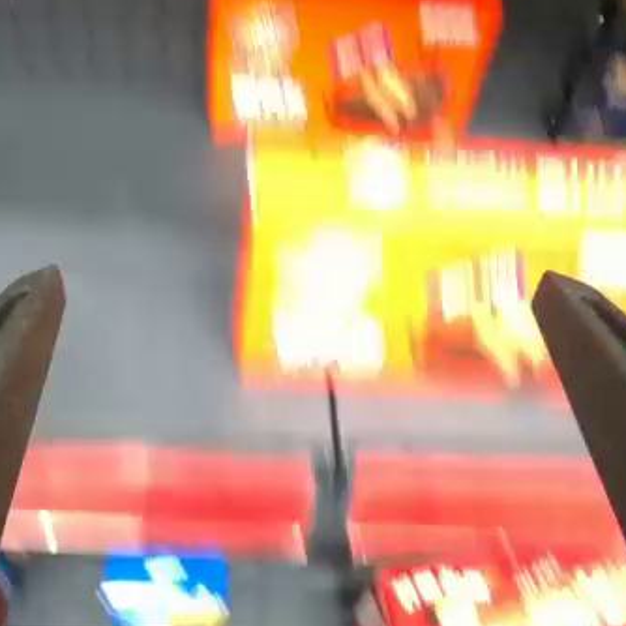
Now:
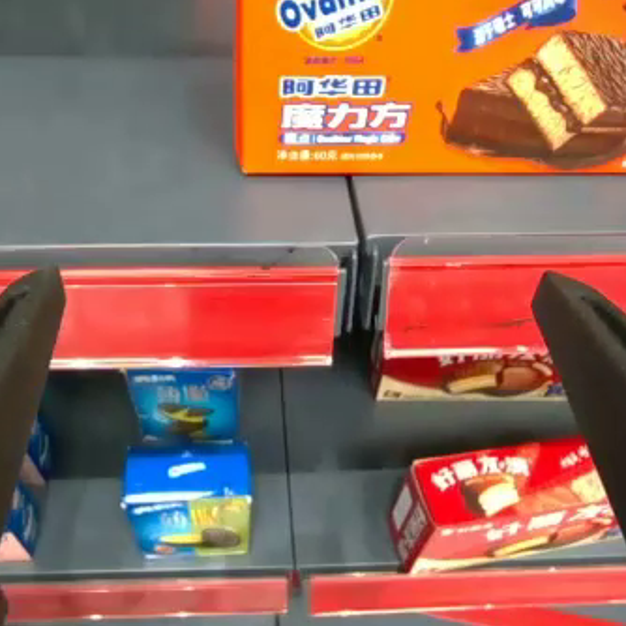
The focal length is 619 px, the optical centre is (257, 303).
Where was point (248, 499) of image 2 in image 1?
[223, 607]
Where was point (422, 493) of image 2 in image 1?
[389, 615]
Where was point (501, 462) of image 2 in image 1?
[464, 584]
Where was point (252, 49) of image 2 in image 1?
[255, 292]
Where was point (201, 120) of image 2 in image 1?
[206, 309]
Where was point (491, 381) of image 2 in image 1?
hidden
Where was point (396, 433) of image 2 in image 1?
hidden
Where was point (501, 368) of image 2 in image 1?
hidden
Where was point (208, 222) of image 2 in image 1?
[207, 420]
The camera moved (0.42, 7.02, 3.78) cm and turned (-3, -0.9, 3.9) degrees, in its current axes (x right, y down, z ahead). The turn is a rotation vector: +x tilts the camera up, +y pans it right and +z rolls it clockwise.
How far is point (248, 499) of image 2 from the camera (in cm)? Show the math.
Match in image 1: (223, 607)
Lens distortion: small
With the camera's turn undone = (223, 607) rotated by (3, 0.9, -3.9) degrees = (253, 569)
Disparity in y = 569 - 499 = 70 px
Pixels from centre = 569 - 303 = 266 px
Depth = (focal length * move down - pixels from centre * move ahead) / disparity = (619 * 7.02 - 266 * 3.78) / 70 = (4345.38 - 1005.48) / 70 = 3339.9 / 70 = 47.7 cm
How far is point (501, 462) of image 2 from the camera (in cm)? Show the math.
Match in image 1: (464, 584)
Lens distortion: small
With the camera's turn undone = (464, 584) rotated by (3, 0.9, -3.9) degrees = (488, 533)
Disparity in y = 533 - 462 = 71 px
Pixels from centre = 533 - 303 = 230 px
Depth = (focal length * move down - pixels from centre * move ahead) / disparity = (619 * 7.02 - 230 * 3.78) / 71 = (4345.38 - 869.4) / 71 = 3475.98 / 71 = 49.0 cm
